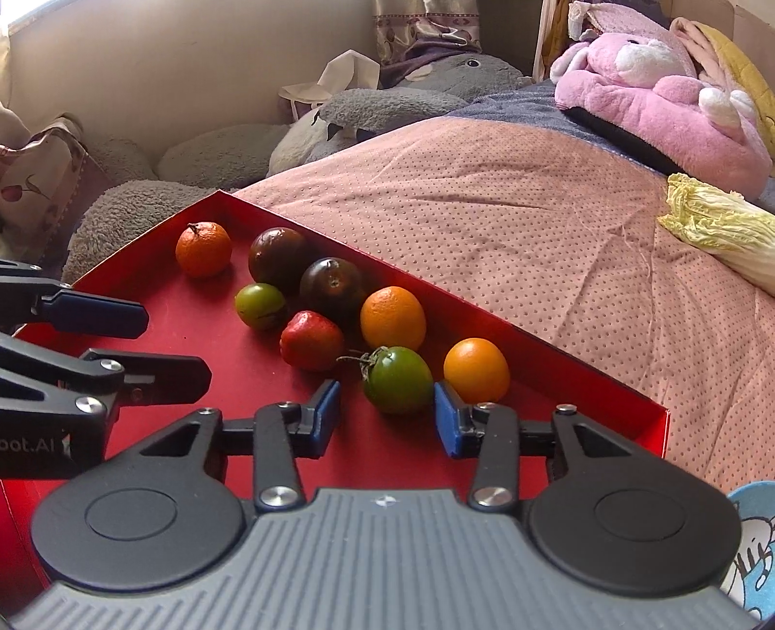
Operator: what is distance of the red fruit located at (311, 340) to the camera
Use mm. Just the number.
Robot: 165
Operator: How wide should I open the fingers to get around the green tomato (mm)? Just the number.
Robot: 29
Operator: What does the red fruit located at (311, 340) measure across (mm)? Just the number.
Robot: 29
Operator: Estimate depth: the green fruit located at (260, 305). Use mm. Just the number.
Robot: 186
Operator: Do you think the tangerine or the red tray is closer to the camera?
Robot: red tray
